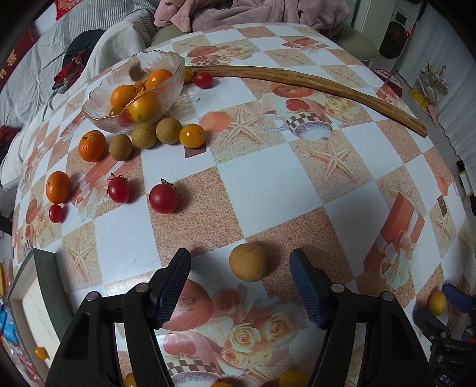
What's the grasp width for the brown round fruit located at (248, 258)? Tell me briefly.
2.3 cm
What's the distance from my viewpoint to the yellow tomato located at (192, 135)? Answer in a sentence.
I'd estimate 14.1 cm.
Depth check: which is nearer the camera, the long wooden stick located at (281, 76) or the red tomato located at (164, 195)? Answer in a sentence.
Pretty sure it's the red tomato.
